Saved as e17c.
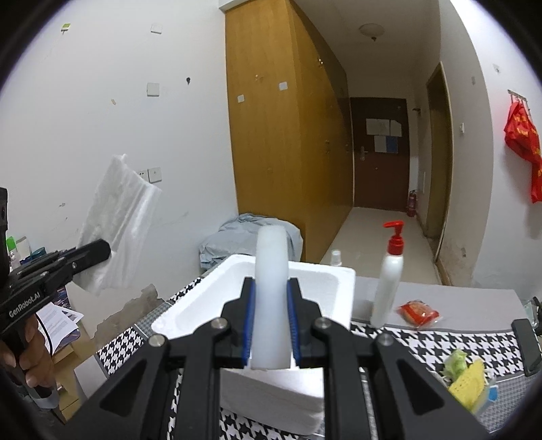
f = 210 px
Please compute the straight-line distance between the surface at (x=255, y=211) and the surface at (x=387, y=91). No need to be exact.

About 3.2 meters.

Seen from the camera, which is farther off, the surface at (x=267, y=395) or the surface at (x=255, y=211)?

The surface at (x=255, y=211).

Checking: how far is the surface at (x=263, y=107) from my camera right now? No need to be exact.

About 1.3 meters.

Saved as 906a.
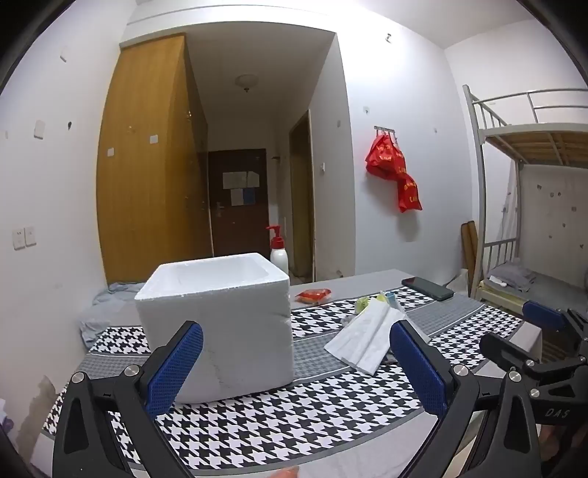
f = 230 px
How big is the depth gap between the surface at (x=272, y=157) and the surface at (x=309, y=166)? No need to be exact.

About 1.3 meters.

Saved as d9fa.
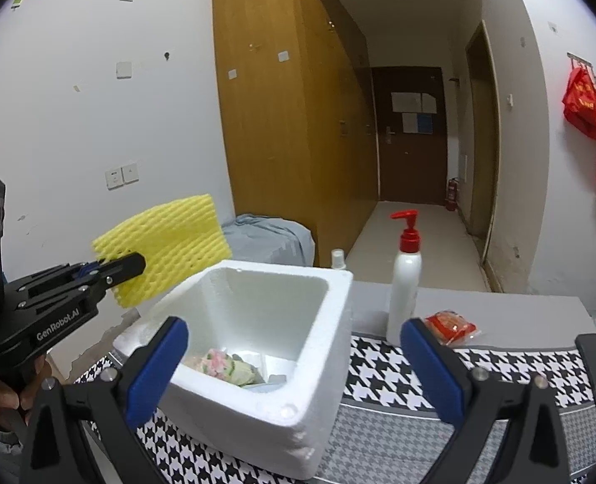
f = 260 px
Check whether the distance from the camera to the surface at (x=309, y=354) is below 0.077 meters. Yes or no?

No.

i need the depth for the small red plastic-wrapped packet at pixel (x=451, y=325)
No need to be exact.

About 0.3 meters.

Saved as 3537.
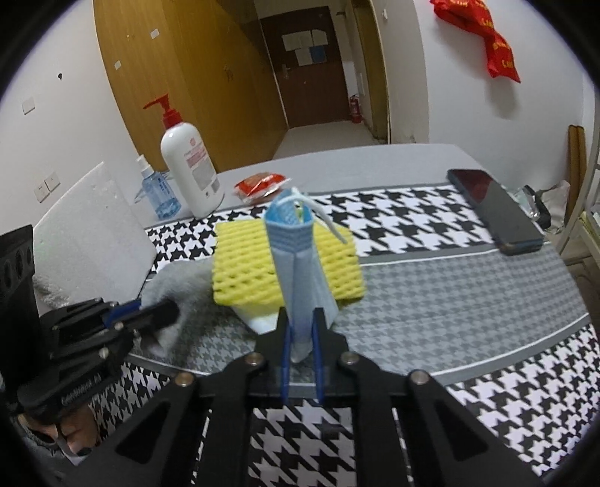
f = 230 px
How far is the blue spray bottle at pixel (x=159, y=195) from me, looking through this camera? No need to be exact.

About 0.3 meters.

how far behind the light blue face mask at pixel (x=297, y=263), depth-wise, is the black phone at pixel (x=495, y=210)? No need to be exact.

About 0.1 meters.

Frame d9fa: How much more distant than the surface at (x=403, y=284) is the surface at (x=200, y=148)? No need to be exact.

About 1.1 meters.

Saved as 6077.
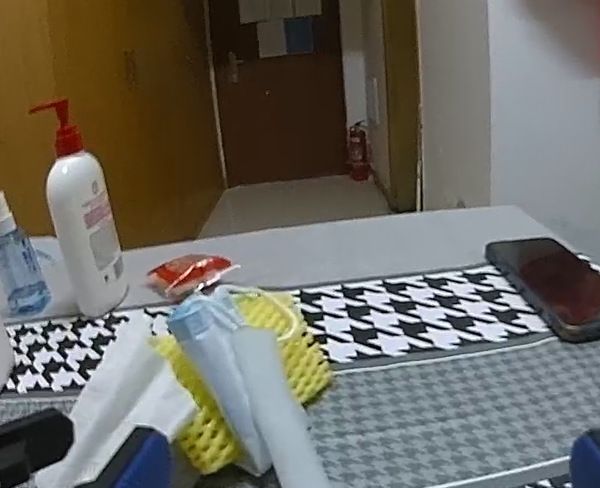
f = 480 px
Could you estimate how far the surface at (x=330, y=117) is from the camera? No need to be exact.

About 3.8 meters.

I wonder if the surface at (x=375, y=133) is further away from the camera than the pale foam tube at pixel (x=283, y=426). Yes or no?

Yes.

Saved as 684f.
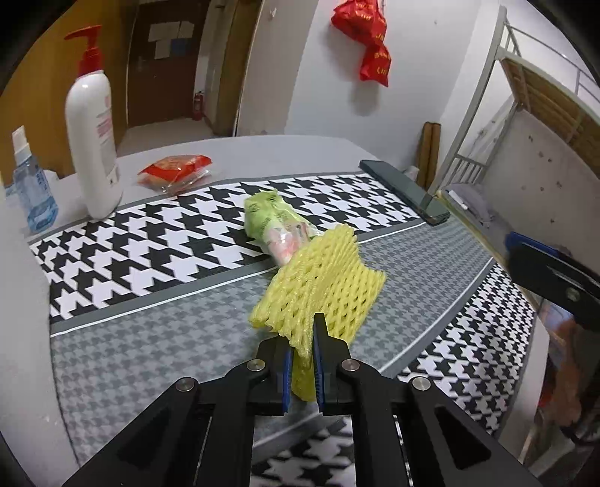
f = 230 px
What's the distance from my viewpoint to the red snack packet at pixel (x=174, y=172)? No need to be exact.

About 0.2 meters.

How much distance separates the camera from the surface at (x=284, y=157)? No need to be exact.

About 0.3 meters.

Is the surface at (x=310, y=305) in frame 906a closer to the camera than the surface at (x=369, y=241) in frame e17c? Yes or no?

Yes.

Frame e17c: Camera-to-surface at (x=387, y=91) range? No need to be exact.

About 2.6 meters.

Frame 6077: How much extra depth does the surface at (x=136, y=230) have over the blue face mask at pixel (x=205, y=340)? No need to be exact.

About 1.8 meters.

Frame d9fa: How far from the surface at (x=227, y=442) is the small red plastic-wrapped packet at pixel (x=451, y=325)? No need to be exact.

About 0.3 meters.

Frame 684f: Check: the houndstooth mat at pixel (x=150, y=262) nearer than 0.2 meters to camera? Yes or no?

Yes.

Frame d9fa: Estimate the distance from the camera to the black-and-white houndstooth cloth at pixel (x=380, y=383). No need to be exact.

About 0.3 meters.

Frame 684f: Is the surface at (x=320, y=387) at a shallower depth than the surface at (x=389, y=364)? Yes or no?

Yes.

